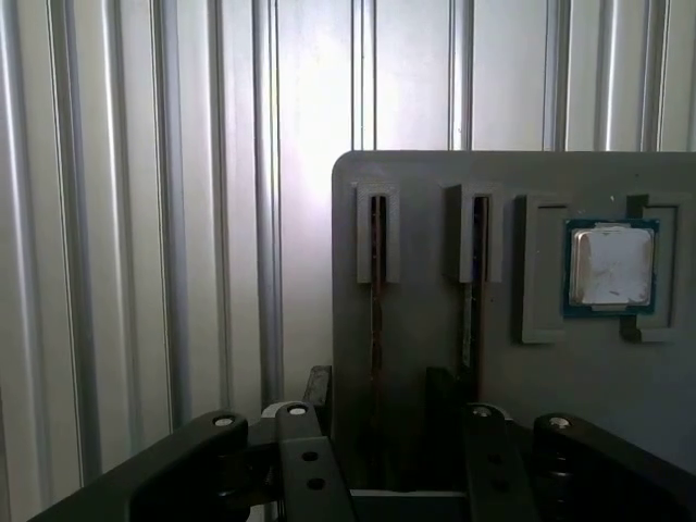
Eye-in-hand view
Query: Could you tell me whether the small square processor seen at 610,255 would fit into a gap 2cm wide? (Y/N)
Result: N.
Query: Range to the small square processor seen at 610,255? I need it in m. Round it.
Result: 0.16m.
